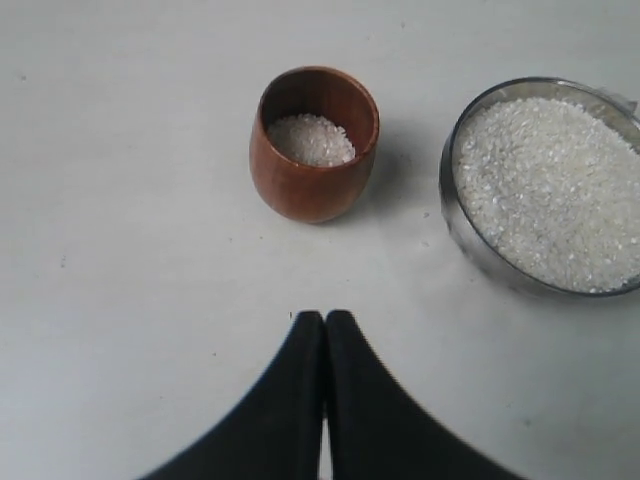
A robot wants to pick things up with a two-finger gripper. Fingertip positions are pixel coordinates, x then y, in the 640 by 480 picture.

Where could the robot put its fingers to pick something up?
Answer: [[241, 165], [371, 194]]

